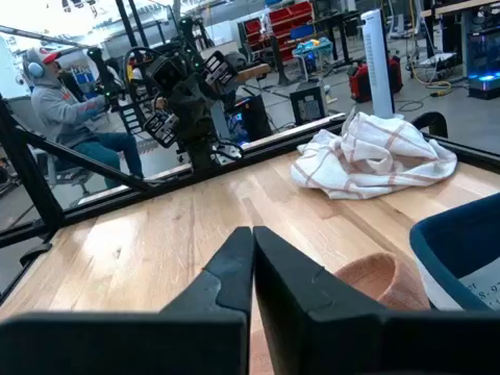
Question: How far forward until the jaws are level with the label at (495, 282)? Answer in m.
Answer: The label at (495, 282) is 0.059 meters ahead.

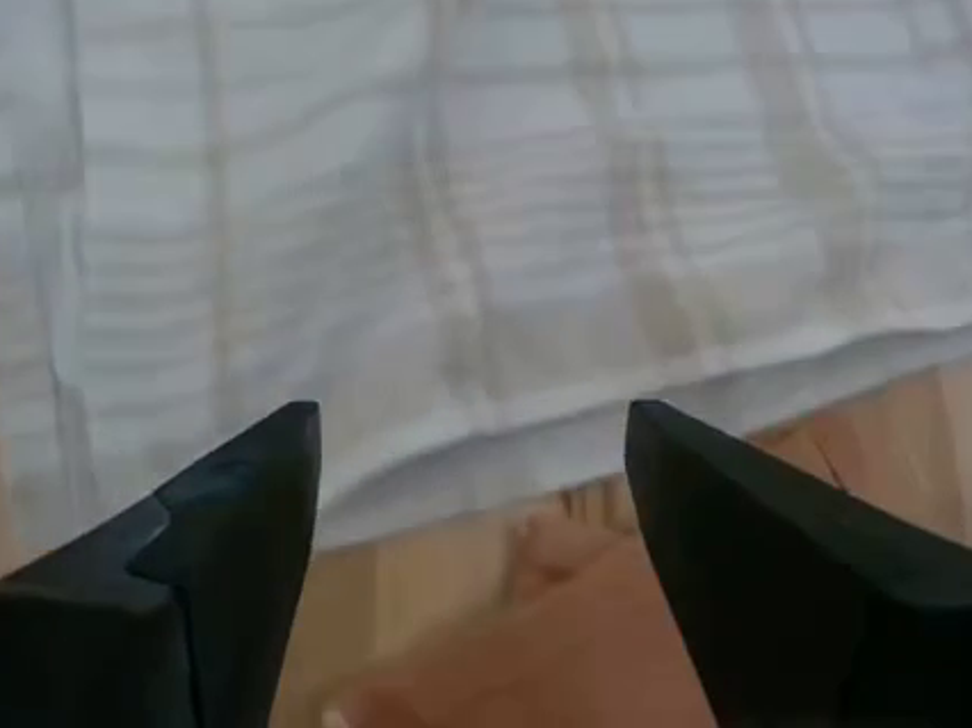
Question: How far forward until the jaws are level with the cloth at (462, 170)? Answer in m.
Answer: The cloth at (462, 170) is 0.114 meters ahead.

